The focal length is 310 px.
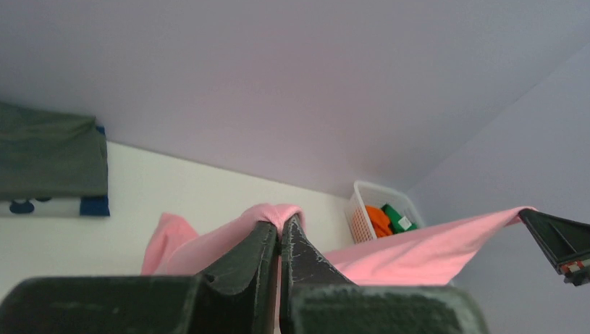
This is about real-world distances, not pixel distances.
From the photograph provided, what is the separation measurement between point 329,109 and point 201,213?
0.376 m

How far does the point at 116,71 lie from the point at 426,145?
2.596 feet

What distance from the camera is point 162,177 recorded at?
698 mm

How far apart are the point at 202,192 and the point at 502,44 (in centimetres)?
75.7

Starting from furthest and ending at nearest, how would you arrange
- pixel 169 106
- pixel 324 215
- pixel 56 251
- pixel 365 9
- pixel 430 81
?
pixel 324 215
pixel 430 81
pixel 169 106
pixel 365 9
pixel 56 251

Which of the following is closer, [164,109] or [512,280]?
[164,109]

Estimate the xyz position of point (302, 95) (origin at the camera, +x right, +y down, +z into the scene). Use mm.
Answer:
(18, -157, 689)

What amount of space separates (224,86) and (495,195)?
0.751 m

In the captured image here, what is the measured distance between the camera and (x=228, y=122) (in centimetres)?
70.5

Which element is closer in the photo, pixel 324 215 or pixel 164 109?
pixel 164 109

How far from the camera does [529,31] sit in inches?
26.25

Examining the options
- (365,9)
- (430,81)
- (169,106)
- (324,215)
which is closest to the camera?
(365,9)

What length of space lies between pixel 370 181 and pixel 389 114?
10.64 inches

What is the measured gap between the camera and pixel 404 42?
24.91 inches

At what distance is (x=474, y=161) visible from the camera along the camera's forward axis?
2.936 feet

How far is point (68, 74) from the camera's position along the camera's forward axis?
558 millimetres

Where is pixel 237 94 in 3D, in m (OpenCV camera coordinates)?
(-0.122, -0.152, 0.657)

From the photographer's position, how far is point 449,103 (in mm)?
787

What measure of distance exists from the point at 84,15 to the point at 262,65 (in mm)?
301

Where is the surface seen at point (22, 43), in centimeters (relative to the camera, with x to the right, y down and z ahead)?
(-44.5, -20.2, 50.7)

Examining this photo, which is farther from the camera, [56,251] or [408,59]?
[408,59]

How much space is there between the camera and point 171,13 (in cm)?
51.5

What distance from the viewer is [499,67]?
0.729 m
